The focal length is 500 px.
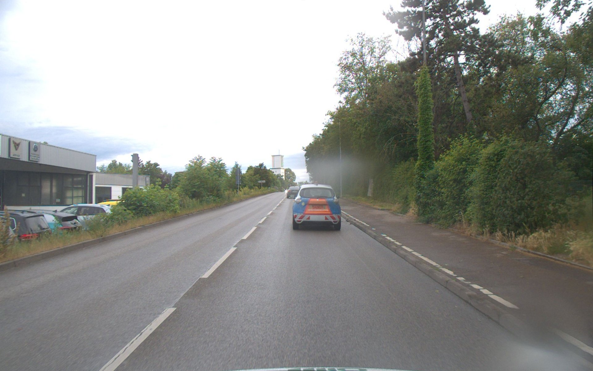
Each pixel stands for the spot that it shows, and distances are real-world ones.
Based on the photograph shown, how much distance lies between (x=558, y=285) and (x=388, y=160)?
28746mm

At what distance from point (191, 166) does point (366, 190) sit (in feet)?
66.0

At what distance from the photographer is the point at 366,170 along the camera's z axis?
4704 cm

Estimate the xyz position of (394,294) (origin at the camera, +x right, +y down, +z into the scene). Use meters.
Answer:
(1.33, 1.52, 7.10)

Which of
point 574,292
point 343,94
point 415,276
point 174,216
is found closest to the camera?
point 574,292

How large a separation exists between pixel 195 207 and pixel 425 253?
18856mm

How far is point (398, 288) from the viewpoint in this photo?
24.6 ft

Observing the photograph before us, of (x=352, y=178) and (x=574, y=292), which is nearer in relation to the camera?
(x=574, y=292)

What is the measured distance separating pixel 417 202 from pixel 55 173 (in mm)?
31958

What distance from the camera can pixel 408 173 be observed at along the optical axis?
98.7ft

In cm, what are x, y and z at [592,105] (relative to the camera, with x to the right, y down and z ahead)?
(1639, -410, 2811)

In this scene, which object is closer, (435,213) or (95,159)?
(435,213)

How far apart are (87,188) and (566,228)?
3917 cm

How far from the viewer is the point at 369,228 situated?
666 inches

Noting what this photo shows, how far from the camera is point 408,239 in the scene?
44.6 feet

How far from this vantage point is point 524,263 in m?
9.00

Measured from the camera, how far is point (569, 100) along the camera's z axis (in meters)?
31.0

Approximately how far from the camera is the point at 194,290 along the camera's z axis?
281 inches

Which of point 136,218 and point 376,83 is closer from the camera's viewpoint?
point 136,218

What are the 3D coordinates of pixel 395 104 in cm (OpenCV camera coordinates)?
(632, -501, 3356)

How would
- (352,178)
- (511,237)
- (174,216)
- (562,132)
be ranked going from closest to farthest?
(511,237)
(174,216)
(562,132)
(352,178)

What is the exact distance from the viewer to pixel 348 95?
4550 centimetres

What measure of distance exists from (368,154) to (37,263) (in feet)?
112
